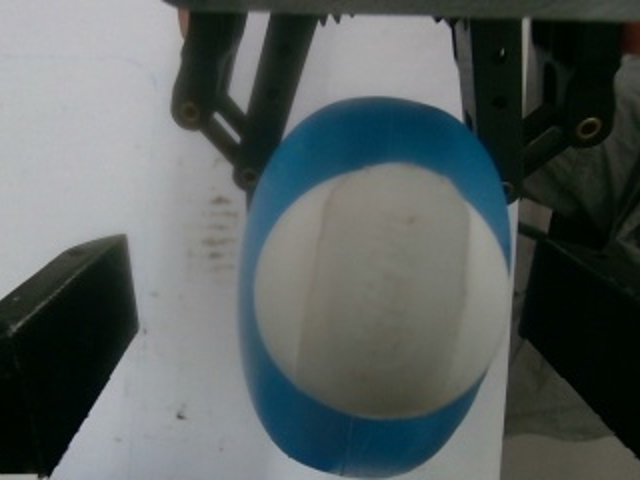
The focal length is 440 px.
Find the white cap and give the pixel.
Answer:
[381,291]

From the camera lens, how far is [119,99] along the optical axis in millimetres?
356

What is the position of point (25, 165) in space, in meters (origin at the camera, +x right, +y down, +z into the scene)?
(-0.255, -0.065, 0.354)

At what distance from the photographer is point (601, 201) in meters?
0.499

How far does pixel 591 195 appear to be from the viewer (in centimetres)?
50.0

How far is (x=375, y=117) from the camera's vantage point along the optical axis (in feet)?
0.265

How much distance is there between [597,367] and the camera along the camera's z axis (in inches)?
3.70

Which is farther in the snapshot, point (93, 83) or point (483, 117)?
point (93, 83)

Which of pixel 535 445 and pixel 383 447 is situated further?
pixel 535 445

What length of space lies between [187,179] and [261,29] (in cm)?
13.9

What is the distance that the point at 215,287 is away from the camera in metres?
0.351

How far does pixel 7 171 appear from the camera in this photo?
0.353m

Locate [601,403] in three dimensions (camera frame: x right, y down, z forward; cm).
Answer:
(5.8, 3.4, 9.4)

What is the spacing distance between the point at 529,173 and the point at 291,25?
2.47 inches

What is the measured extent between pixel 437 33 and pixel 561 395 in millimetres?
366

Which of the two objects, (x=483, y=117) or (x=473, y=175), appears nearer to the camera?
(x=473, y=175)

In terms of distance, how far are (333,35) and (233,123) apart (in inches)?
11.74

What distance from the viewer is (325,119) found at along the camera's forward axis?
0.083m
